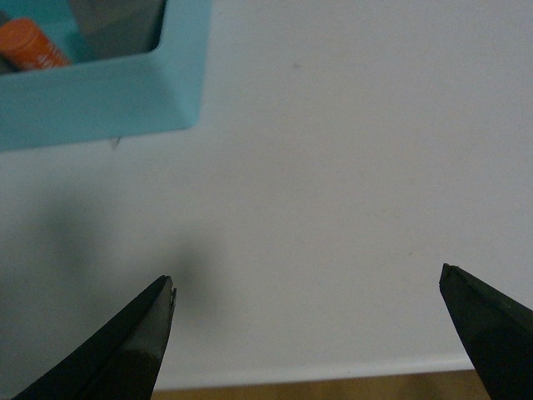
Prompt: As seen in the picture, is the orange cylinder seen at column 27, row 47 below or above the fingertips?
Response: above

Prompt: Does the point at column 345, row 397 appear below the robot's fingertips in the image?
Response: yes

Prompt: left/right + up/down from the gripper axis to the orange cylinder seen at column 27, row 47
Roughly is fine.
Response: 25 centimetres left, 4 centimetres up

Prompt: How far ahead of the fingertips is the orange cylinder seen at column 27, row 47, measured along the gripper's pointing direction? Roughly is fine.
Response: 28 centimetres

